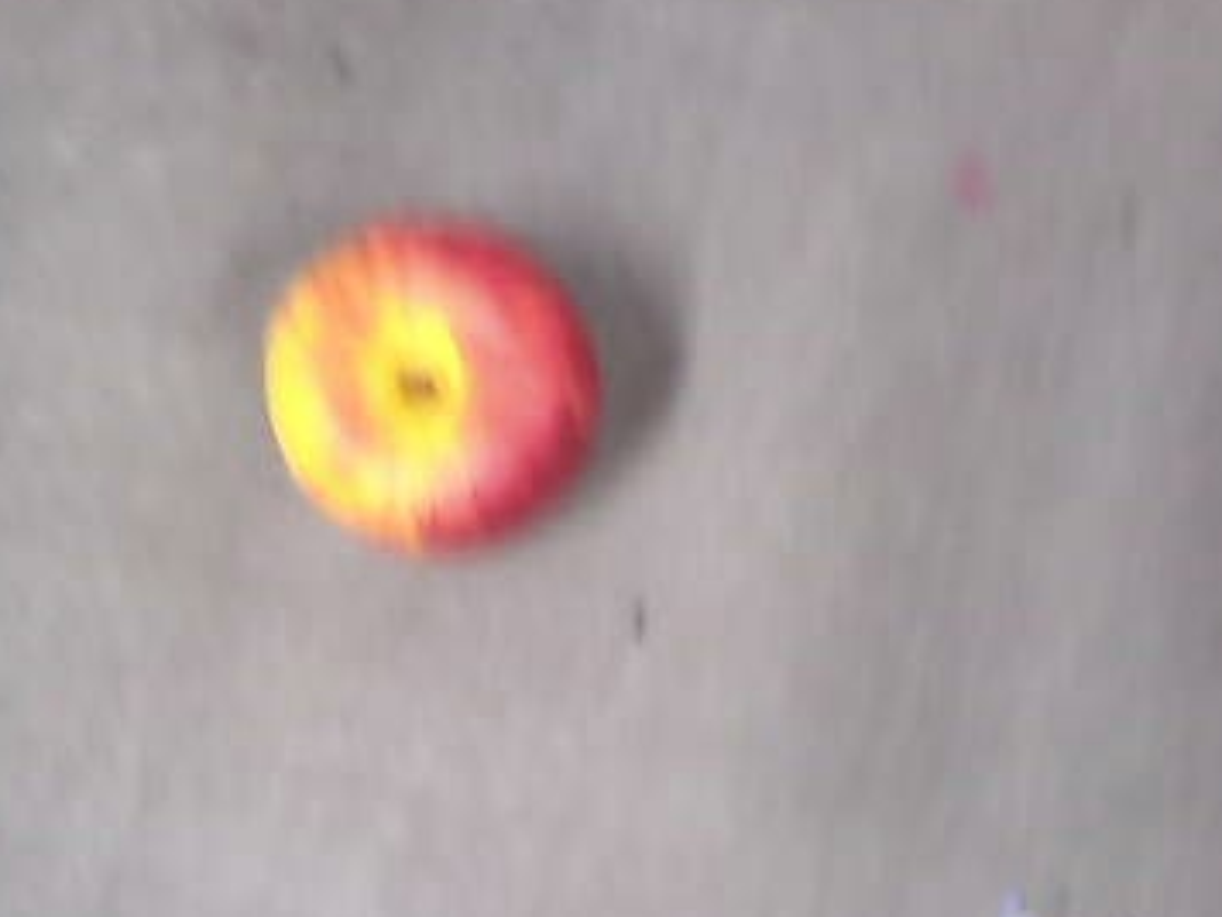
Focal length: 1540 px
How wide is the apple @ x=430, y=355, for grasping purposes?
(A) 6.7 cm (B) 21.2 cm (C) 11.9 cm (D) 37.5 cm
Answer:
(A) 6.7 cm
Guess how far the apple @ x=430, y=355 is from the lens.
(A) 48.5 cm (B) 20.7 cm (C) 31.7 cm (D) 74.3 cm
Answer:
(C) 31.7 cm
